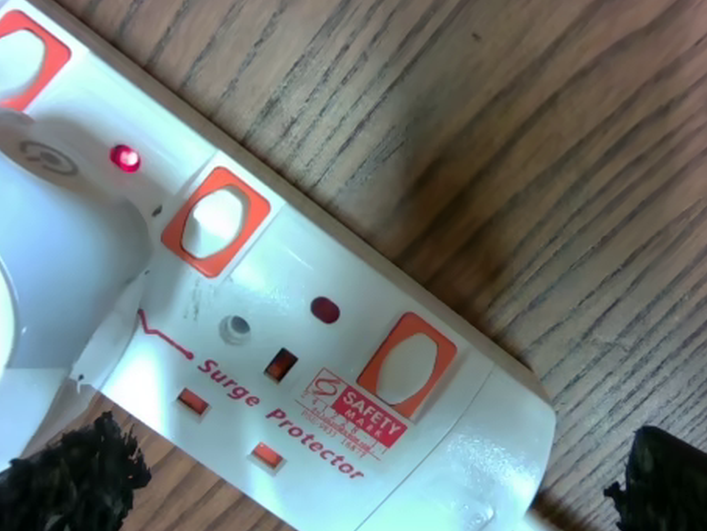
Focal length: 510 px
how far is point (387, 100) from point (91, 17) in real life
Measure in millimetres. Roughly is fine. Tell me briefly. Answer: Approximately 78 millimetres.
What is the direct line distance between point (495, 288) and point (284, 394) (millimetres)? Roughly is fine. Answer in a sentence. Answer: It's about 61 millimetres.
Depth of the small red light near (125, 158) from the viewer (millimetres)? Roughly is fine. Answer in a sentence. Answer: Its depth is about 113 millimetres.
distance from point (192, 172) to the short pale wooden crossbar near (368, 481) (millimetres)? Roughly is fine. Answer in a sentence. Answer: This image doesn't seem to have a short pale wooden crossbar in it.
